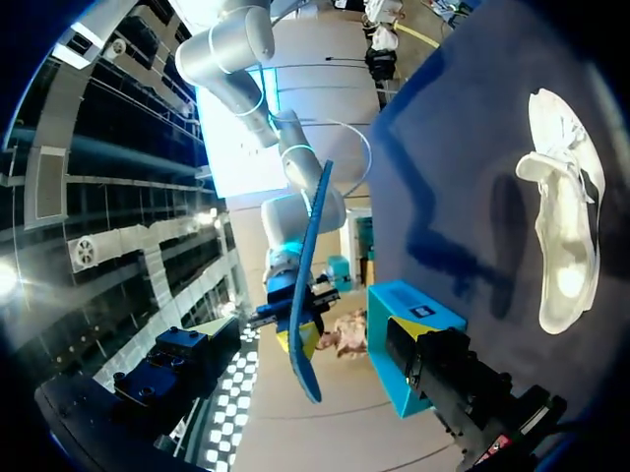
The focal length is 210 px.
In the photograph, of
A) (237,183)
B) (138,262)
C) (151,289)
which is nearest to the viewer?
(237,183)

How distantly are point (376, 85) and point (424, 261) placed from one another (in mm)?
2320

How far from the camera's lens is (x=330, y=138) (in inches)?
78.13

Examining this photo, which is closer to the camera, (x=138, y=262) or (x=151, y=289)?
(x=138, y=262)

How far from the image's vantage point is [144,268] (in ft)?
10.448

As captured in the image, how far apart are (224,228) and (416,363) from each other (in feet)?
21.749

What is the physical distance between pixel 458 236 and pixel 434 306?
197mm

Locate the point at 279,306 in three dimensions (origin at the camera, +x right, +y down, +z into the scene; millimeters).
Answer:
(-47, 90, 275)

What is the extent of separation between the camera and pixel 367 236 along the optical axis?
197.0 centimetres

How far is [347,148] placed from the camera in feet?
6.676

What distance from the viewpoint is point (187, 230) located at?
4.704 metres

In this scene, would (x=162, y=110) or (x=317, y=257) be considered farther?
(x=162, y=110)

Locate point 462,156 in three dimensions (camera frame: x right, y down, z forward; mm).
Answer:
(316, -178, 331)

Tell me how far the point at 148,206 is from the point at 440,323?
16.301 feet

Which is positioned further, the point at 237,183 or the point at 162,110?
the point at 162,110

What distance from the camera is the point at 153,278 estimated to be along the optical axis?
3.369 meters

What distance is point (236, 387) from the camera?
12.714 feet

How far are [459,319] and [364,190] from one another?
200.8 cm

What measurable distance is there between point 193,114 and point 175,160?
173.0cm

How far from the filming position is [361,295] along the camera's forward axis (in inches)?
105.31

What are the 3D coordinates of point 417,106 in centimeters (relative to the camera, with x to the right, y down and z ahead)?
(28.9, -37.1, 43.3)

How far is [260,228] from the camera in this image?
2284 millimetres

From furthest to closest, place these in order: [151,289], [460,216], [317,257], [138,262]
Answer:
[151,289] > [138,262] > [317,257] > [460,216]
